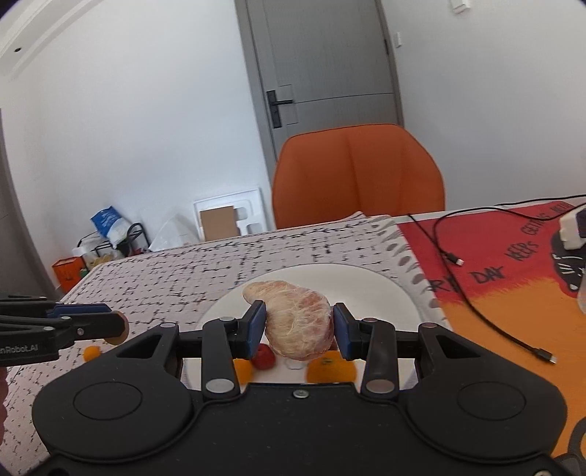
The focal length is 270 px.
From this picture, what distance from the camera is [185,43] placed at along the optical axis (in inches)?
50.50

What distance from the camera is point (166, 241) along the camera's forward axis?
1.612 m

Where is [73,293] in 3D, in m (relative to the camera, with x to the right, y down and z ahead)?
(-0.487, 0.110, 0.427)

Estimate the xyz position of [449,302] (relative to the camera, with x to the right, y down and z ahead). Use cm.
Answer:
(16.6, 6.7, 26.7)

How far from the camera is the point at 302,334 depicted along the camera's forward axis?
4.78 inches

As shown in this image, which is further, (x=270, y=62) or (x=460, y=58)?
(x=270, y=62)

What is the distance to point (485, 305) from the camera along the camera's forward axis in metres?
0.246

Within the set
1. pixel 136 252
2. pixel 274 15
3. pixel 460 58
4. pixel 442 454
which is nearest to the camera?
pixel 442 454

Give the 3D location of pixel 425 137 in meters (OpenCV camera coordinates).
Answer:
(0.658, -0.553, 1.260)

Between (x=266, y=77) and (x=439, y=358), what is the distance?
5.554 ft

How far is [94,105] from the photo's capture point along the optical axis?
4.589 ft

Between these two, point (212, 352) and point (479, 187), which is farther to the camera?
point (479, 187)

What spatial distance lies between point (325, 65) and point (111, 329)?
1666 mm

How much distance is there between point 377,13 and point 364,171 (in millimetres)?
1336

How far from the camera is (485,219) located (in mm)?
415

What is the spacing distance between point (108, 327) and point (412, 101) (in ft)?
5.316

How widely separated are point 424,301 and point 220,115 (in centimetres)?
162.5

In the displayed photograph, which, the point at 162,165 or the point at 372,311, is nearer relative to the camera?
the point at 372,311

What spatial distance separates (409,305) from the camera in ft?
0.726

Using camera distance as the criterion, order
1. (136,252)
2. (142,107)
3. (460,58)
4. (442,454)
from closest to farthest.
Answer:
(442,454) → (460,58) → (142,107) → (136,252)

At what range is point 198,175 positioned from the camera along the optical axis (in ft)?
5.456

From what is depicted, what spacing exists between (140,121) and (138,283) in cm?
160.8

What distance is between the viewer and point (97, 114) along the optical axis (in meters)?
1.433
